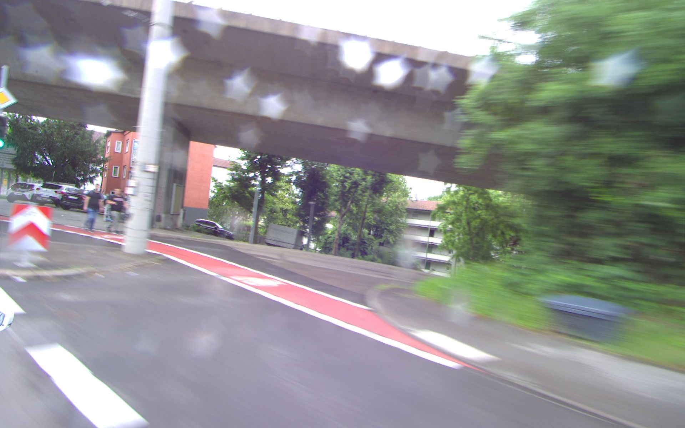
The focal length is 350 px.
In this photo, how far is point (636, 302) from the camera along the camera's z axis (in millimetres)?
7015

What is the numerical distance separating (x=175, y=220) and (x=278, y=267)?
551 inches

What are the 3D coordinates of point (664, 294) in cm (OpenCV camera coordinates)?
(618, 131, 679)

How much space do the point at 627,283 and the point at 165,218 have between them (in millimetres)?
22376

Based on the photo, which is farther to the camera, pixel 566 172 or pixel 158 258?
pixel 158 258

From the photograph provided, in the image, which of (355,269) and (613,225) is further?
(355,269)

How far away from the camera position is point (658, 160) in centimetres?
666

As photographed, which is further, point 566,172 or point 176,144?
point 176,144

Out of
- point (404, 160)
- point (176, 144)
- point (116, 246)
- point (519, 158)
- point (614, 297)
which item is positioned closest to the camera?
point (614, 297)

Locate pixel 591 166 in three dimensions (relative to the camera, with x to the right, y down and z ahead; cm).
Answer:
(524, -117, 745)

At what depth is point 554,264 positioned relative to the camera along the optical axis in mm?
8897

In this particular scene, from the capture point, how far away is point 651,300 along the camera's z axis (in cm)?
699

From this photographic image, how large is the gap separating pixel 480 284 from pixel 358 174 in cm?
3356

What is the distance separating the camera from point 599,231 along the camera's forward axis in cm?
827

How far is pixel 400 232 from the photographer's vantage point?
2220 inches

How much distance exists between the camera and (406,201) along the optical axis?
179ft

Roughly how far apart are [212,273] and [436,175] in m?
23.4

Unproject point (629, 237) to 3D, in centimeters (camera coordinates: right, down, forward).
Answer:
(613, 28, 755)

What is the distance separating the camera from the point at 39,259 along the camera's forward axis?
7.42 metres

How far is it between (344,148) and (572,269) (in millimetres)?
17074

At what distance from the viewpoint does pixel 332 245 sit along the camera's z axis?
46.8 meters

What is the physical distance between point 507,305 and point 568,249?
317 centimetres

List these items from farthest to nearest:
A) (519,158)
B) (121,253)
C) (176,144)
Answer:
(176,144) > (121,253) > (519,158)
